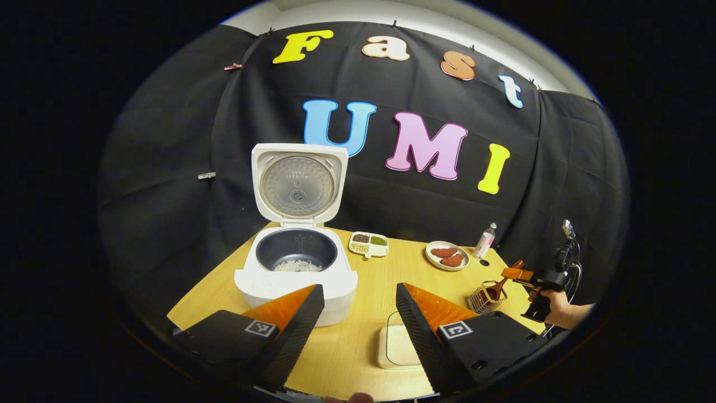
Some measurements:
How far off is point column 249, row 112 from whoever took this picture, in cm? About 66.0cm from the camera.
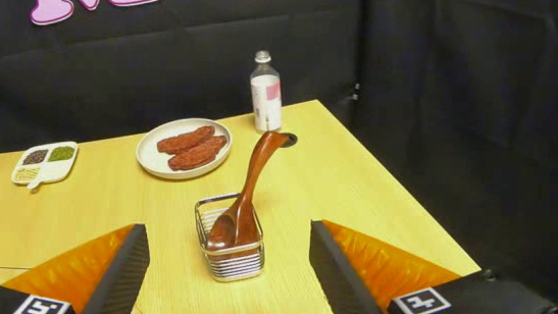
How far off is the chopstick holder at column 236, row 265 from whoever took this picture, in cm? About 38.5cm from the camera.
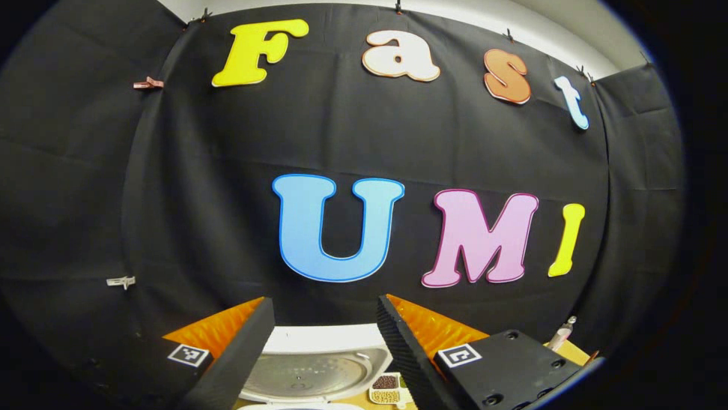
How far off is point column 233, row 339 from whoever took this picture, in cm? About 8.3cm from the camera.
